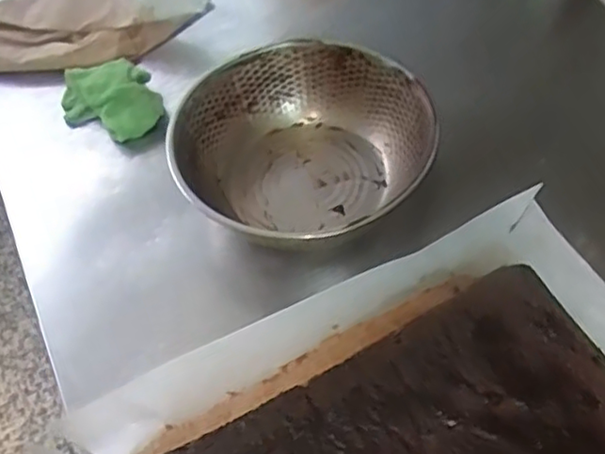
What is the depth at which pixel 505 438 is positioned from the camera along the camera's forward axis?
48.7 centimetres

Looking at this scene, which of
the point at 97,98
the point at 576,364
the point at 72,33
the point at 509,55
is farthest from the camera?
the point at 509,55

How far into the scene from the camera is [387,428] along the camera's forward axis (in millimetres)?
502

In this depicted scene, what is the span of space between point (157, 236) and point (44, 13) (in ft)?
1.28

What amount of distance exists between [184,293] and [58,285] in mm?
133

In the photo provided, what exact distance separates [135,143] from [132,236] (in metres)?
0.14

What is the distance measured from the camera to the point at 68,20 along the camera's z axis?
0.83 metres

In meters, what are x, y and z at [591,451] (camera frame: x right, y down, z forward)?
(0.213, 0.165, 0.478)

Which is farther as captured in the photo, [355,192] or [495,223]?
[355,192]

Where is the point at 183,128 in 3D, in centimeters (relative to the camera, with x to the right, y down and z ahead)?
(-12.1, -10.0, 66.4)

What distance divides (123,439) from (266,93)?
384 mm

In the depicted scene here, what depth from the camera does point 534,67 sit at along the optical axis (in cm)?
91.2

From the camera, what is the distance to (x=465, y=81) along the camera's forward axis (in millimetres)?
947

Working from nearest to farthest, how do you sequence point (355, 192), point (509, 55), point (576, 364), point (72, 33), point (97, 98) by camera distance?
point (576, 364), point (355, 192), point (97, 98), point (72, 33), point (509, 55)

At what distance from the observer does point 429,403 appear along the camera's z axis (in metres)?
0.51

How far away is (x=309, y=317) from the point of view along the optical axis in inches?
22.52

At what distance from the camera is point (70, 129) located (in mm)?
778

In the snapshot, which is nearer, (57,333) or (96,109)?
(57,333)

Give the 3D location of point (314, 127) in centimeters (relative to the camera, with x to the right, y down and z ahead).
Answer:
(1.4, -11.3, 74.0)

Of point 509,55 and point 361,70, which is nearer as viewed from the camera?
point 361,70

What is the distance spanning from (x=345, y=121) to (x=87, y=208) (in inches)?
11.97

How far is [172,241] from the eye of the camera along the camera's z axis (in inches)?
26.06

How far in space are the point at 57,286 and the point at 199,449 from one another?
25.9 cm
